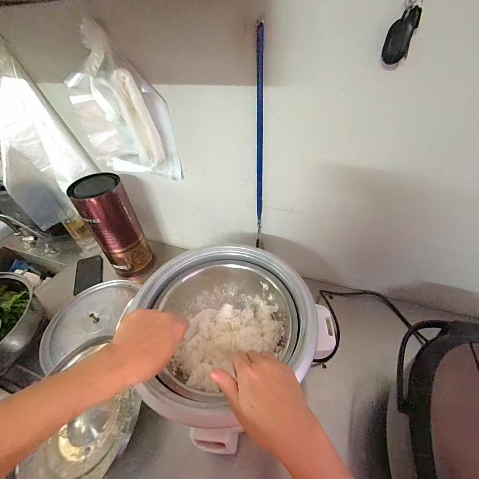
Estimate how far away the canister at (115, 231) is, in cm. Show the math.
Opposite edges: (87, 175), (145, 271)
Physical size ≈ 34.8 cm
Size in pixels = √((145 − 87)² + (271 − 175)²) = 112 px
Focal length ≈ 240 px
Depth = focal length × physical size / size in pixels = 240 × 34.8 / 112 = 74.6 cm
